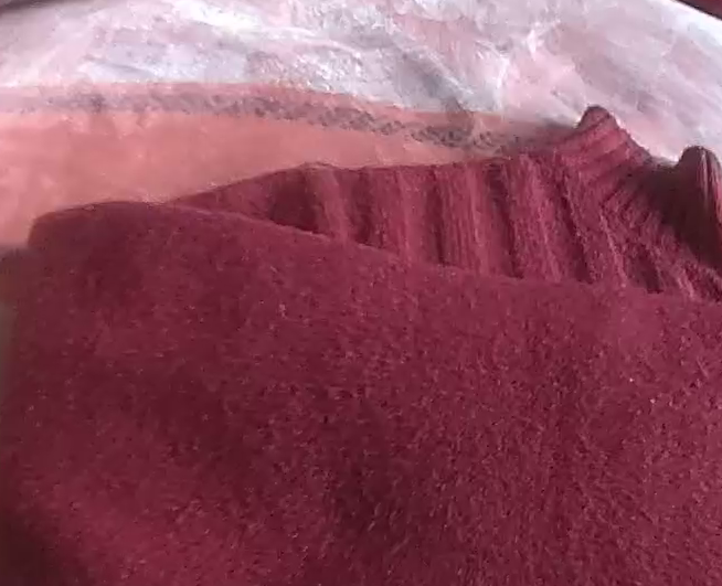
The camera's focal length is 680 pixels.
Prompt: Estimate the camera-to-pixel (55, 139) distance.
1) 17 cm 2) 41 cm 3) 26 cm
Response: 3)

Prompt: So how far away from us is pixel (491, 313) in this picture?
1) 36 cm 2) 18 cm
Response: 2)

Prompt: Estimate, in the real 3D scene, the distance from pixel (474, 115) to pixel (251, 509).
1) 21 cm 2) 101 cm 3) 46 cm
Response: 1)

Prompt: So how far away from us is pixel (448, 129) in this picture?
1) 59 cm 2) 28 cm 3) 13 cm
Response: 2)

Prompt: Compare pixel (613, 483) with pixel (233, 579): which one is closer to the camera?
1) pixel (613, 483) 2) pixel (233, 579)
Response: 2)

